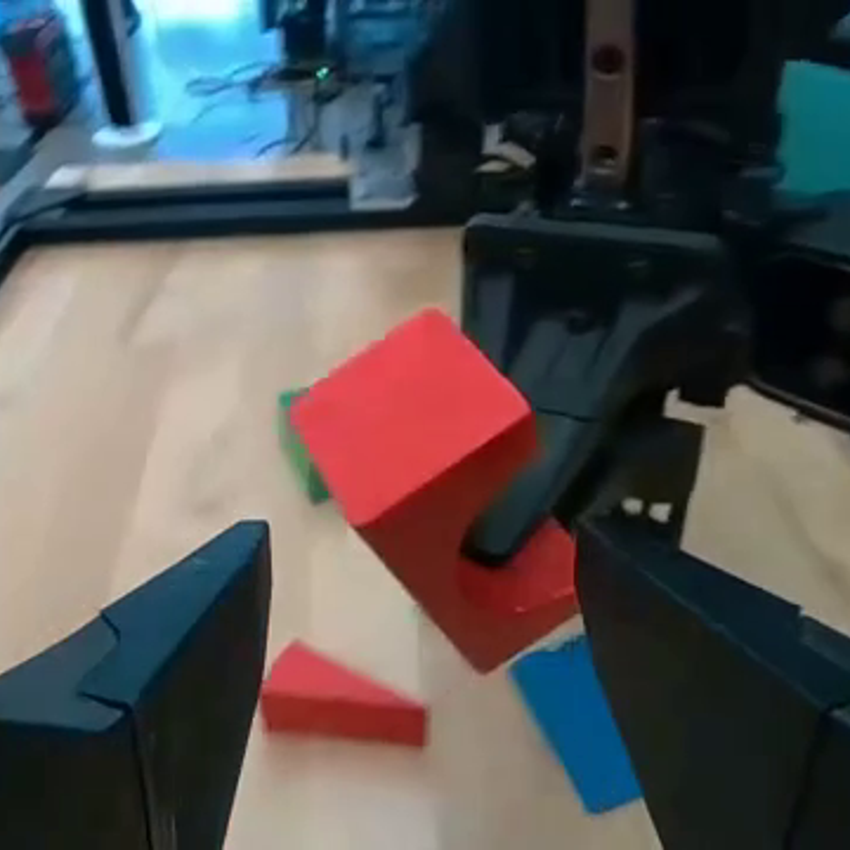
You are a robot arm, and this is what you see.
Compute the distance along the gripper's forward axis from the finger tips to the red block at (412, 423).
around 13 millimeters
